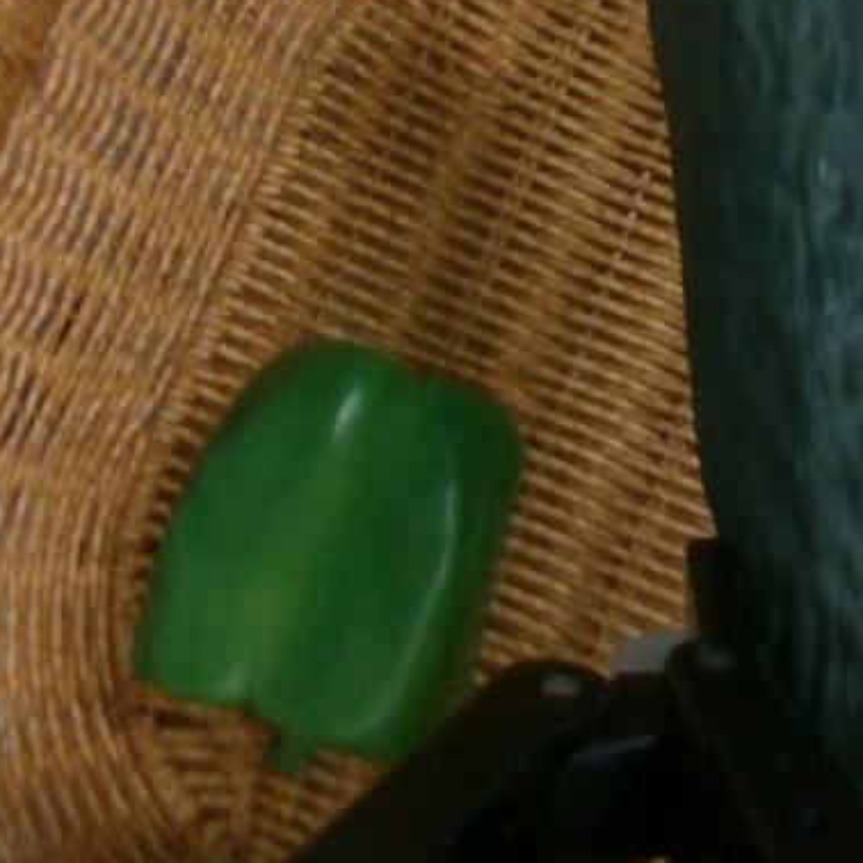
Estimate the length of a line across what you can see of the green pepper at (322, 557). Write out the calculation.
Actual span: about 6.6 cm
Opposite edges: (173, 515), (487, 605)
Span in pixels = sqrt((487 - 173)^2 + (605 - 515)^2) = 327 px
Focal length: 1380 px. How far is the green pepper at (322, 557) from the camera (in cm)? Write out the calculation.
Distance = focal length * actual span / span in pixels = 1380 * 6.6 / 327 = 27.9 cm
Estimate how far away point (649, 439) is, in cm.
32.5
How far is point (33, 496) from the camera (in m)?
0.322
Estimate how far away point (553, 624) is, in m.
0.319
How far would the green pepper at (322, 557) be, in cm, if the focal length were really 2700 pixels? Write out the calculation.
Distance = focal length * actual span / span in pixels = 2700 * 6.6 / 327 = 54.5 cm
